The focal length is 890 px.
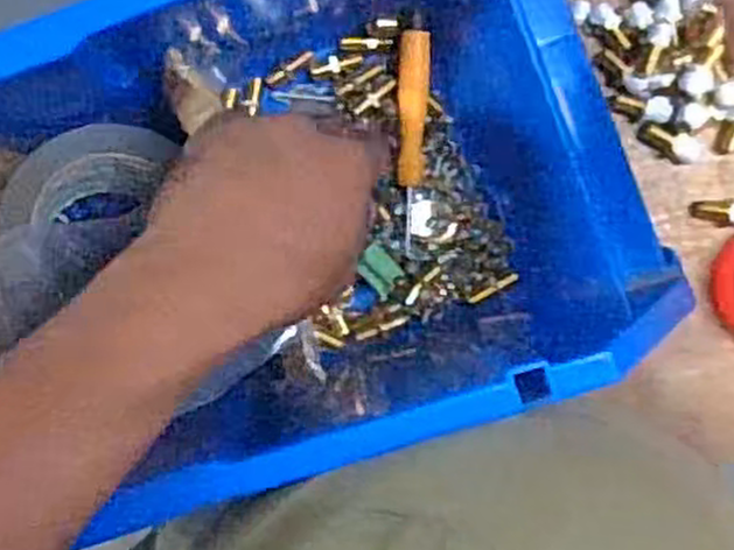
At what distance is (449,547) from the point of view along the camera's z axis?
10.55 inches

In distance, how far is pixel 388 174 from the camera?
491 millimetres

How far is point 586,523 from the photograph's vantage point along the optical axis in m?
0.29

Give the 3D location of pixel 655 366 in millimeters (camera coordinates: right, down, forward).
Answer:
(148, 46, 520)

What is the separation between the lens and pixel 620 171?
0.43 m

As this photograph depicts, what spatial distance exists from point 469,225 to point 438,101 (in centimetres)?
6.8

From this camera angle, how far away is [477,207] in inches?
19.44

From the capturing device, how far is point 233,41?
0.48m

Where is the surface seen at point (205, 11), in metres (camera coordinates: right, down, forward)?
(-0.090, -0.147, 0.476)

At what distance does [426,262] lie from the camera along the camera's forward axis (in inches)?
19.52

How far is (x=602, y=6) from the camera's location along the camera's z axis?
498 mm

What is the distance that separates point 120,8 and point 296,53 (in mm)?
173

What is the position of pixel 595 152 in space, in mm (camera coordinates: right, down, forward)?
(101, -58, 431)

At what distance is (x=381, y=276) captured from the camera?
19.64 inches
